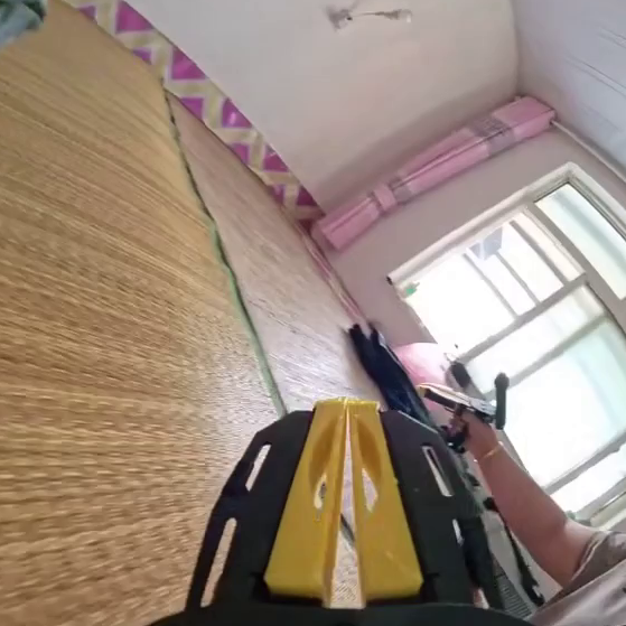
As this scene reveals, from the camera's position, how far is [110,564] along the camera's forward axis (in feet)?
0.396

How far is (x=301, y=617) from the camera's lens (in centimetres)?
3.8

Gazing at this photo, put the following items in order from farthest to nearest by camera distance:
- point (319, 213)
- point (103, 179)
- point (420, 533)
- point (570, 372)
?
point (319, 213) → point (570, 372) → point (103, 179) → point (420, 533)

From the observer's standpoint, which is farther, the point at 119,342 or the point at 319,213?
the point at 319,213

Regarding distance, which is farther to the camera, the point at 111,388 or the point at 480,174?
the point at 480,174

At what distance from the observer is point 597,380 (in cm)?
194.8

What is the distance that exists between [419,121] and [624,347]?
2.809 metres

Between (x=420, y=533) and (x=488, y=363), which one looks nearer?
(x=420, y=533)

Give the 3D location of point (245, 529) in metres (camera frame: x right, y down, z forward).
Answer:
(-0.018, 0.051, 0.064)

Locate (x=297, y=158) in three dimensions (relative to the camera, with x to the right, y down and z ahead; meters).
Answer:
(-0.165, -1.409, 2.773)

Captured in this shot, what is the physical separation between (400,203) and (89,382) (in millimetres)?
3176

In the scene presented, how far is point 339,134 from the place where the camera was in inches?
106.50

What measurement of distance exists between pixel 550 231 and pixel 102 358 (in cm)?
339.3

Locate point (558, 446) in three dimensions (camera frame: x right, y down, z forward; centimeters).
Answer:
(203.6, 99.0, 193.2)

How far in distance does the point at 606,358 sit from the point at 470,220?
1.743 meters

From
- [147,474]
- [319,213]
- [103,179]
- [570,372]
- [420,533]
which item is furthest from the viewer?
[319,213]

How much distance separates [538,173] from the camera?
2540 millimetres

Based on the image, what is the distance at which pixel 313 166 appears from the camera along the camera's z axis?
2893 millimetres

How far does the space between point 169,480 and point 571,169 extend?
3884mm

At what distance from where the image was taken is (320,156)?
111.55 inches

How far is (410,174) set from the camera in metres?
2.852

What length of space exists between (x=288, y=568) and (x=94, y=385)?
8.84 inches

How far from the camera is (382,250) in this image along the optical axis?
2.937 meters
